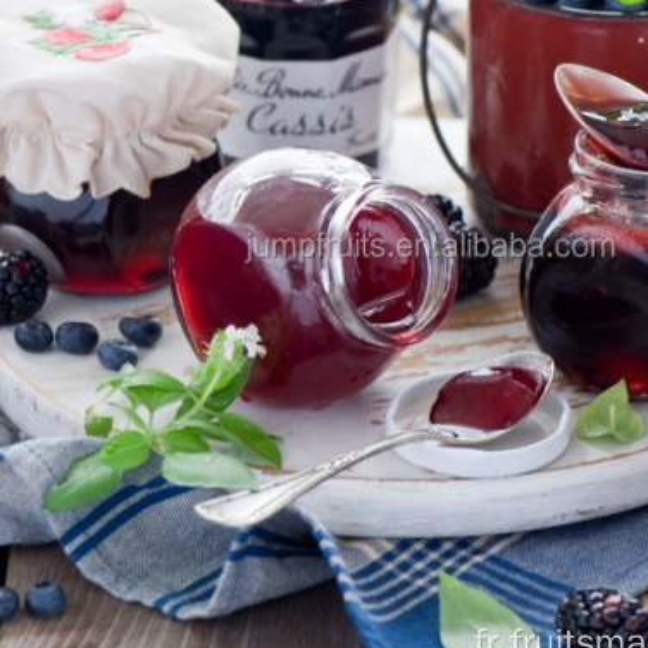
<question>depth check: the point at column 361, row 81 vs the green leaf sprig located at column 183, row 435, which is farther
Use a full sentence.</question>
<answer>Ranking the point at column 361, row 81 and the green leaf sprig located at column 183, row 435 by depth, the farther comes out as the point at column 361, row 81.</answer>
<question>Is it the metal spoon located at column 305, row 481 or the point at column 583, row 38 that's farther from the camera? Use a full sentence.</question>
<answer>Of the metal spoon located at column 305, row 481 and the point at column 583, row 38, the camera is farther from the point at column 583, row 38.</answer>
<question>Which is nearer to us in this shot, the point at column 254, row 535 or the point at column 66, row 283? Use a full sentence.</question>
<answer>Depth-wise, of the point at column 254, row 535 and the point at column 66, row 283, the nearer is the point at column 254, row 535.</answer>
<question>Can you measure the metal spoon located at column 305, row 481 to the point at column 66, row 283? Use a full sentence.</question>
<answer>The vector from the metal spoon located at column 305, row 481 to the point at column 66, row 283 has a length of 16.5 centimeters.</answer>
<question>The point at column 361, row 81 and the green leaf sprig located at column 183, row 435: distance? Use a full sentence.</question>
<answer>The vector from the point at column 361, row 81 to the green leaf sprig located at column 183, row 435 has a length of 19.7 centimeters.</answer>
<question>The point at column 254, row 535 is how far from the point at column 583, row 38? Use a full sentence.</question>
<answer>Measured in 3D, the distance from the point at column 583, row 38 to the point at column 254, row 535 is 20.9 centimeters.</answer>
